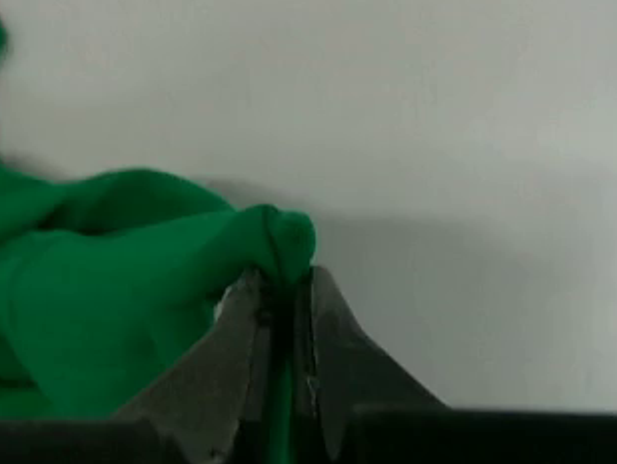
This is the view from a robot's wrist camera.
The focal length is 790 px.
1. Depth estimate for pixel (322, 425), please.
About 7.8 centimeters.
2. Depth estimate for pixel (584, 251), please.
About 35.0 centimeters.
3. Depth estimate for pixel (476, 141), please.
About 36.3 centimeters.
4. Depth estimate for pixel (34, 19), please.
About 43.8 centimeters.
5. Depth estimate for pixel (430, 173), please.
About 37.0 centimeters.
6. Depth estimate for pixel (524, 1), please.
About 35.6 centimeters.
